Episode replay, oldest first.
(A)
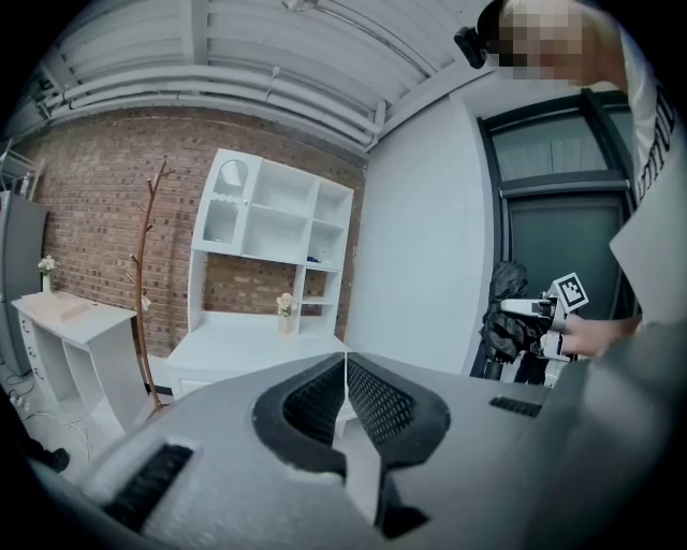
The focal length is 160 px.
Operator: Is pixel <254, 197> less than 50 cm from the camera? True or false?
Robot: False.
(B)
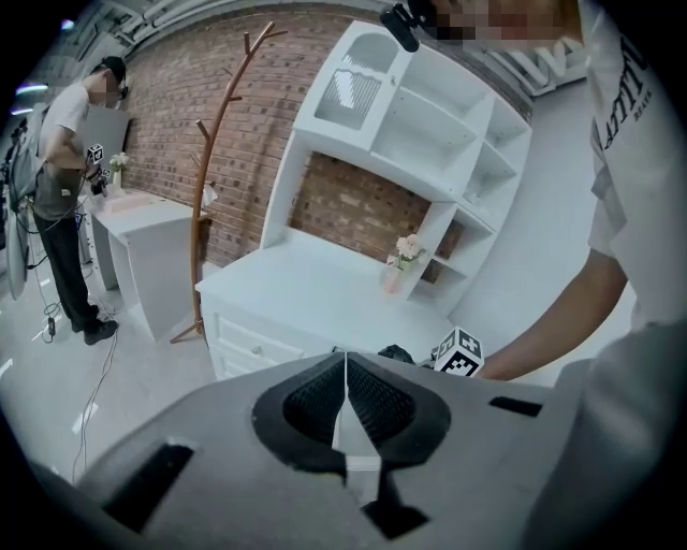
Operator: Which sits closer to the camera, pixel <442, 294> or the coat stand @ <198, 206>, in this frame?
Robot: coat stand @ <198, 206>
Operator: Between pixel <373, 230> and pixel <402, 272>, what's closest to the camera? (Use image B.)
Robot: pixel <402, 272>
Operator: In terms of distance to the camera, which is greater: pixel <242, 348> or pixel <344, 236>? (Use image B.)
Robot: pixel <344, 236>
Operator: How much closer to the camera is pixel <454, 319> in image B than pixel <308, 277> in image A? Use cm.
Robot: 35.3
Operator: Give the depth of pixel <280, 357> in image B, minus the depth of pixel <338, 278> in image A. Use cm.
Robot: -77.1
